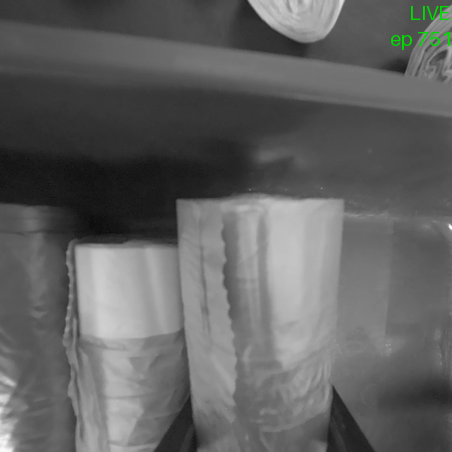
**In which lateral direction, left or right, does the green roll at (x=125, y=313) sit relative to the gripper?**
Left

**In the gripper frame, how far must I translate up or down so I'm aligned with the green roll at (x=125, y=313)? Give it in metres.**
Up by 0.038 meters

